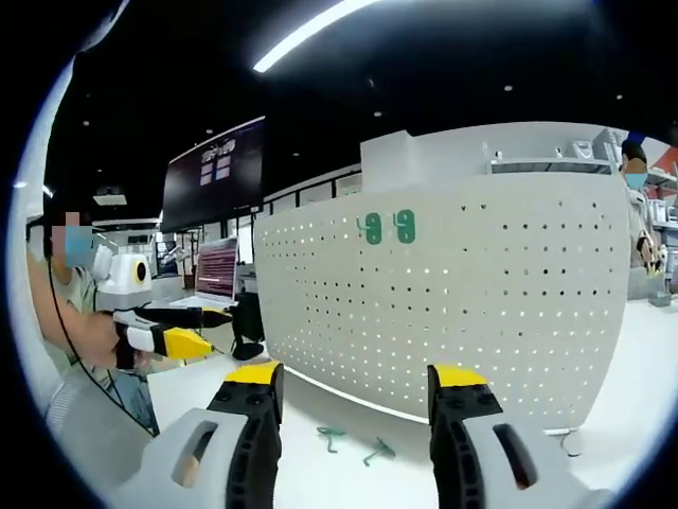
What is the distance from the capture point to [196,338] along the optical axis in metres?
0.155

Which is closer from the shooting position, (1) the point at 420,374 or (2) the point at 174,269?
(1) the point at 420,374

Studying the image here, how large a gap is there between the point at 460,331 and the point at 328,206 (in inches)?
10.93

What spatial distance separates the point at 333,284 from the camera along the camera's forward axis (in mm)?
375

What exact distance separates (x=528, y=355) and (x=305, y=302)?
0.386 m

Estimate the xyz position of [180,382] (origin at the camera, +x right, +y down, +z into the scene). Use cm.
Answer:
(-41.5, 29.4, 36.3)

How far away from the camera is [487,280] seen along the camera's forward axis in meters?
0.232

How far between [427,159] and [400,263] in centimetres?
278.2

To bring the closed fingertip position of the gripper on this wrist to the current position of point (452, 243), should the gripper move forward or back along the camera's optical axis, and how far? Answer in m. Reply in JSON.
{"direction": "forward", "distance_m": 0.128}

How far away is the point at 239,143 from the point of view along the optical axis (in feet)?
2.090

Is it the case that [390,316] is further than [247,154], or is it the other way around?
[247,154]

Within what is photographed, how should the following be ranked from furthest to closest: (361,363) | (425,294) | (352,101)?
(352,101) > (361,363) > (425,294)

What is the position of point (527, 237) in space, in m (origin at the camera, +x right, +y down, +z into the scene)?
(0.200, -0.028, 0.199)

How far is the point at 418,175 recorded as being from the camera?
265.4cm

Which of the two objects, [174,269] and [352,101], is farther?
[174,269]

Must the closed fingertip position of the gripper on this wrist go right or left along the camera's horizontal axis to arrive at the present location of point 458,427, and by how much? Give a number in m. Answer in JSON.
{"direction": "right", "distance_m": 0.022}

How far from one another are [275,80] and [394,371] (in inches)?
106.51

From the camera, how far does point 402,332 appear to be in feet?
1.005

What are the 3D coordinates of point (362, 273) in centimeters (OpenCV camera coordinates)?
(1.6, 1.8, 33.8)

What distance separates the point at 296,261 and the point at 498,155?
221.3 centimetres

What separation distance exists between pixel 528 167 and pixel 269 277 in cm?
244.0

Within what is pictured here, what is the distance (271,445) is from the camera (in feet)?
0.180

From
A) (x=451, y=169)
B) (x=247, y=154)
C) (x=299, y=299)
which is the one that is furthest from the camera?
(x=451, y=169)

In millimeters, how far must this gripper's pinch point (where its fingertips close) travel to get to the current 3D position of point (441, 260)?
180

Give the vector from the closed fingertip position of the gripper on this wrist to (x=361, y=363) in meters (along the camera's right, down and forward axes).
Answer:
(0.005, 0.118, 0.227)

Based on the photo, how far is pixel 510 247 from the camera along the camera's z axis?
213 mm

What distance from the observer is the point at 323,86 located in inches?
75.96
